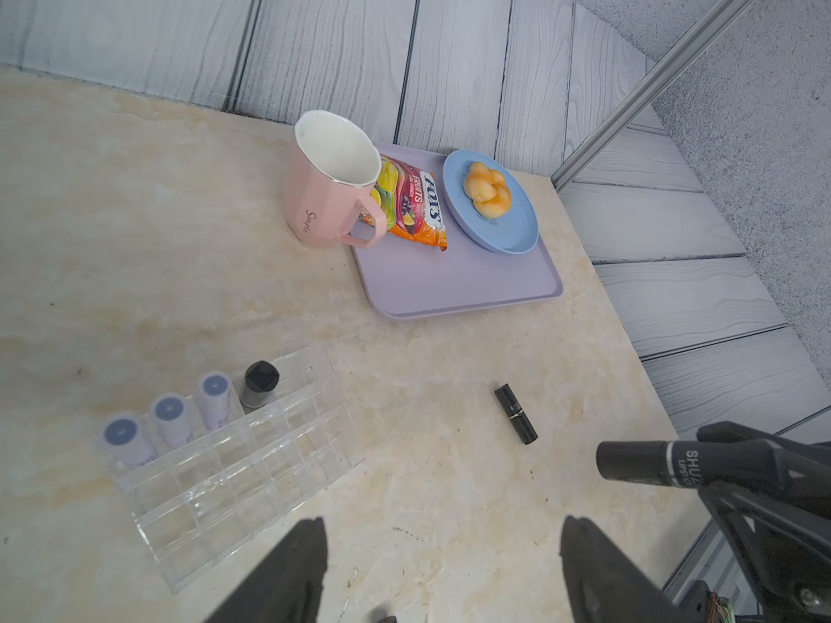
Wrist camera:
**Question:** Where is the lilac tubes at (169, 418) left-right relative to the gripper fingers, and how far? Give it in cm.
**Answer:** Left: 14.5 centimeters

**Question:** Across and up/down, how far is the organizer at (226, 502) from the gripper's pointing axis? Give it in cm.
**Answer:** Left: 16.1 centimeters, down: 14.4 centimeters

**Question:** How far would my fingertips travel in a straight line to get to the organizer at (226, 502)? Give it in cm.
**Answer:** 24.8 centimeters

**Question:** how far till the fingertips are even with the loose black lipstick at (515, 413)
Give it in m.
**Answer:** 0.289 meters

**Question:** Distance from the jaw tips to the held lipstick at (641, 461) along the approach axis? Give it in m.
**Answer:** 0.055 meters

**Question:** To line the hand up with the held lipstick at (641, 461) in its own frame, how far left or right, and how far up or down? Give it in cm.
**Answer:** Right: 9.5 centimeters, down: 3.4 centimeters

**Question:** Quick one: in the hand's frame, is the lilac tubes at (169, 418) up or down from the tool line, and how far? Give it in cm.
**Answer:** Down: 3.9 centimeters

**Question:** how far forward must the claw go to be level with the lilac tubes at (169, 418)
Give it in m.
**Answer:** 0.088 meters

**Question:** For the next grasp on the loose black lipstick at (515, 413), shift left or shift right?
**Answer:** Right

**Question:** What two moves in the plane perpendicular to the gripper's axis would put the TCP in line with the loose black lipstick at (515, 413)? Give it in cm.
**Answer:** Right: 10.4 centimeters, down: 20.0 centimeters

